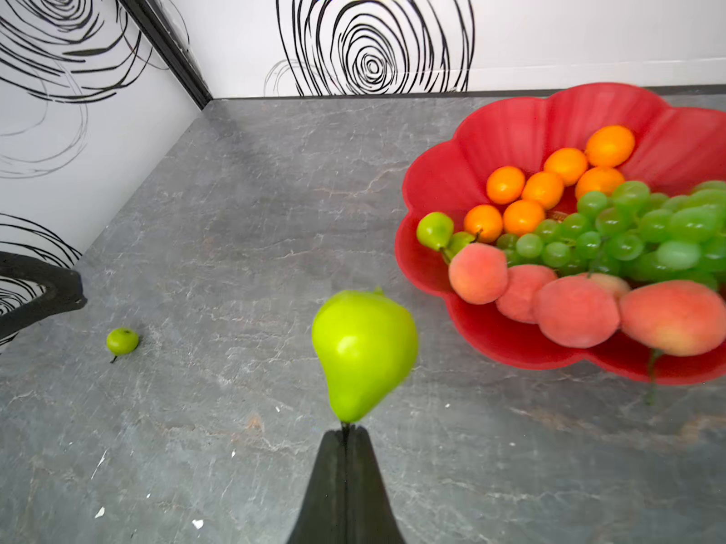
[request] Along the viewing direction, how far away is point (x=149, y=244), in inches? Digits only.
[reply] 18.1
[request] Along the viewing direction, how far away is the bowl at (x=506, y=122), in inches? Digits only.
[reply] 12.1
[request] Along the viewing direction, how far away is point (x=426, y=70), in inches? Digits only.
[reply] 17.5
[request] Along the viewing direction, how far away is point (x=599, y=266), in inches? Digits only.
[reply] 9.3
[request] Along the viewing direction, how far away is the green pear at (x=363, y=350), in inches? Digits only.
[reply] 3.1
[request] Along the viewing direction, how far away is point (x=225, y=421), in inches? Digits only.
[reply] 11.3
